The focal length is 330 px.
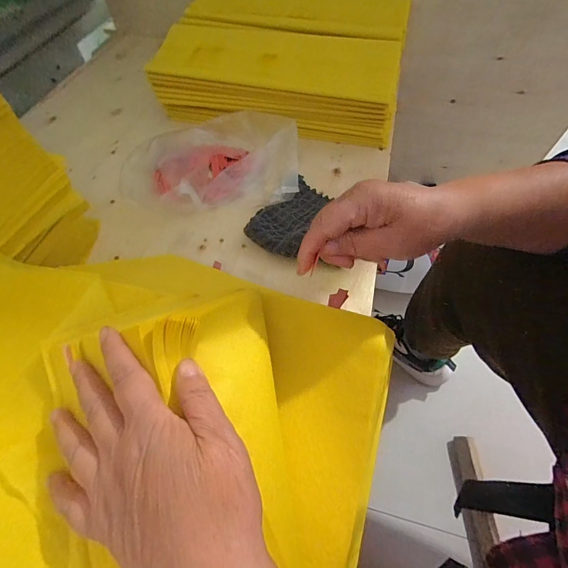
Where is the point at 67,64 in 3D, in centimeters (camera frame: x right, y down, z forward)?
(-48.6, -49.4, 68.6)

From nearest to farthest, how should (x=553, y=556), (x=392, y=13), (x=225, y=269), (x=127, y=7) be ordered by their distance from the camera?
(x=553, y=556)
(x=225, y=269)
(x=392, y=13)
(x=127, y=7)

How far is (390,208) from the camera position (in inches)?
8.92

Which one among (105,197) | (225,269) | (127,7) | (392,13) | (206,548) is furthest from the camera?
(127,7)

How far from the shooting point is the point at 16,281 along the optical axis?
0.286 metres

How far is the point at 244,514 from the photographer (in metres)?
0.166

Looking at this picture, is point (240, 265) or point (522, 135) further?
point (522, 135)

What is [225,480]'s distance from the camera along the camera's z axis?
16.6cm

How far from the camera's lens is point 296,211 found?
418 millimetres

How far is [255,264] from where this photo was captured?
39.1 centimetres

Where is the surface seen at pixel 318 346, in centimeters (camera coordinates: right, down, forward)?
(3.0, 5.4, 29.1)

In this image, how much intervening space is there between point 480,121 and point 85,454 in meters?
0.859

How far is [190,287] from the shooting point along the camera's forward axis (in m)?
0.304

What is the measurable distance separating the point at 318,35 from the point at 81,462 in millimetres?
581

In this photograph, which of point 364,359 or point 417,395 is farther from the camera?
point 417,395

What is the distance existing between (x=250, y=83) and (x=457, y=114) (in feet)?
1.621

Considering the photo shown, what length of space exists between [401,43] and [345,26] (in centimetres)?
9.0

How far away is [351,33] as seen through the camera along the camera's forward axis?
0.477 metres

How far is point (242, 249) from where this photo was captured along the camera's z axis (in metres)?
0.404

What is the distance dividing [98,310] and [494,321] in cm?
44.3

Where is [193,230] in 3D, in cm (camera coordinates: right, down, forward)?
(-11.6, -7.1, 41.3)

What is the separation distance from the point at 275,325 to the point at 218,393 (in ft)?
0.315
